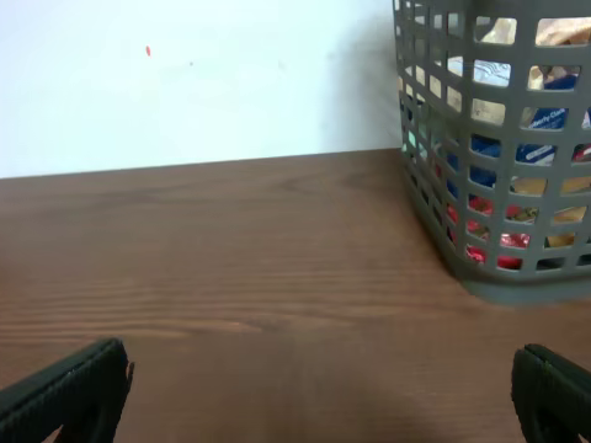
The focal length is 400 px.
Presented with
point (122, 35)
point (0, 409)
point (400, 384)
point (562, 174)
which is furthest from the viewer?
point (122, 35)

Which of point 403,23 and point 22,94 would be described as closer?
point 403,23

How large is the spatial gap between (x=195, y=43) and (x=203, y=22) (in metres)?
0.030

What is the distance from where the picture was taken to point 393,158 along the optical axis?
1.921 ft

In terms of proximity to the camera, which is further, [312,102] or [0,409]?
[312,102]

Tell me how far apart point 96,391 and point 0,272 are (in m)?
0.443

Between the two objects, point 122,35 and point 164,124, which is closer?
point 122,35

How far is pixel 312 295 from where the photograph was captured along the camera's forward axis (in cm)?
35.7

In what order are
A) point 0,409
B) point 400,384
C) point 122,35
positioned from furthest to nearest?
point 122,35 → point 400,384 → point 0,409

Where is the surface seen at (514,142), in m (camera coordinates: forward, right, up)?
(0.229, 0.130, 0.047)

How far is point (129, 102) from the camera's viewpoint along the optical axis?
588 millimetres

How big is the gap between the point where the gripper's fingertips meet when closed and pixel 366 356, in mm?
216

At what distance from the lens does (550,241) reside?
28.2cm

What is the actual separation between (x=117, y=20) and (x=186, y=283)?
37.1cm

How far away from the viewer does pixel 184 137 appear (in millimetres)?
615

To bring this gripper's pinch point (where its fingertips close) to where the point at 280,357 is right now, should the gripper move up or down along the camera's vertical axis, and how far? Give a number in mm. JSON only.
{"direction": "down", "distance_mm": 69}

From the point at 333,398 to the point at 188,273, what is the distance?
0.649 feet

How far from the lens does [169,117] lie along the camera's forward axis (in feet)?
1.964

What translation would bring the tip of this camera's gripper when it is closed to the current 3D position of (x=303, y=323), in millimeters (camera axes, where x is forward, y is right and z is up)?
(236, 2, -50)

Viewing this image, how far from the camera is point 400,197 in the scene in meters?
0.489

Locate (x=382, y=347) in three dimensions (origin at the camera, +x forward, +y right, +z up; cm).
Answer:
(30.1, 6.7, -9.6)

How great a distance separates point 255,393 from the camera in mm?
280

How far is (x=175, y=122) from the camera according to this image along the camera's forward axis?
1.975ft

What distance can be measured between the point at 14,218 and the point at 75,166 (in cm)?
13.7

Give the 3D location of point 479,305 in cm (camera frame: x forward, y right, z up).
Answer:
(32.5, 15.4, -7.1)

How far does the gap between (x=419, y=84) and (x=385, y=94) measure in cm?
24.7

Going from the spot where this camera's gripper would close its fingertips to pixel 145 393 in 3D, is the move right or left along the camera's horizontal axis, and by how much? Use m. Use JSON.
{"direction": "left", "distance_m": 0.111}
